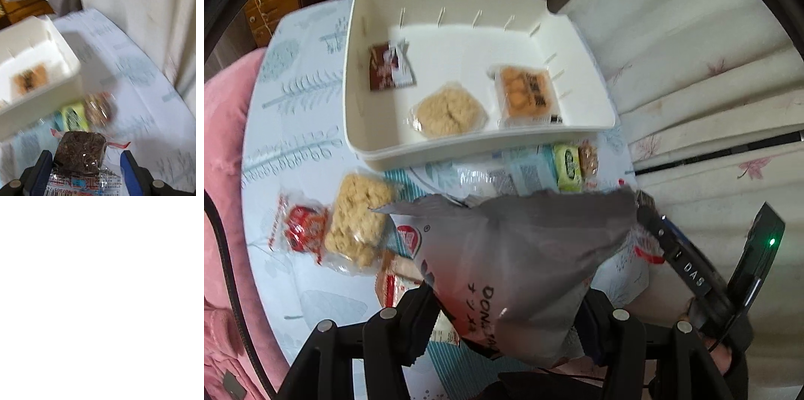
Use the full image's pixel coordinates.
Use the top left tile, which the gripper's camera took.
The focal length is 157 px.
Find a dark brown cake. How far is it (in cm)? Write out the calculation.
Position in the image: (83, 154)
Endpoints: (55, 152), (104, 155)
Apparent size = sqrt((104 - 55)^2 + (155 - 152)^2) = 49 px
True size ≈ 3.7 cm
Distance = focal length * true size / apparent size = 157 * 3.7 / 49 = 11.9 cm
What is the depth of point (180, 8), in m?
0.155
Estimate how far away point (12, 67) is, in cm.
36.5
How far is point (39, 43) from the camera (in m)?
0.384
